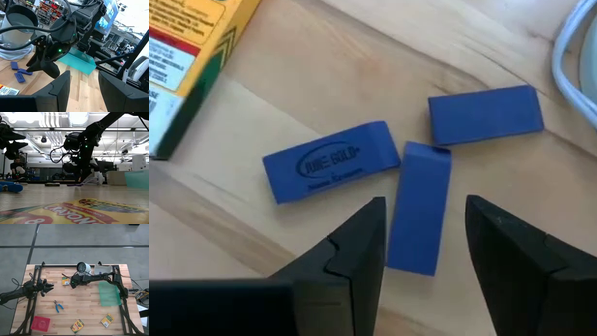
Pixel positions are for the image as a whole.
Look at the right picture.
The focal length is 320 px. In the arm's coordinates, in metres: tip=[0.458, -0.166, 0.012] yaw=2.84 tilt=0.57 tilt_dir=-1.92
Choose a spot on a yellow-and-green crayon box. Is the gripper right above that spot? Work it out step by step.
Yellow-and-green crayon box: at (160, 54)
Where the gripper would land: (426, 214)
Offset right in the image ≈ -0.104 m
Offset up in the image ≈ 0.059 m
Image right, in the arm's axes = (cos(yaw), sin(yaw)) = (cos(2.84), sin(2.84)) = (-0.955, 0.297)
Image up, in the arm's axes = (-sin(yaw), cos(yaw)) = (-0.297, -0.955)
Move = offset right * image right + offset up * image up = -0.104 * (-0.955, 0.297) + 0.059 * (-0.297, -0.955) = (0.082, -0.087) m
Goal = tip + move = (0.458, -0.166) + (0.082, -0.087) = (0.540, -0.253) m
Distance to move = sqrt(0.082^2 + (-0.087)^2) = 0.120 m
Lined up (within 0.02 m)? 0.120 >= 0.02, so no
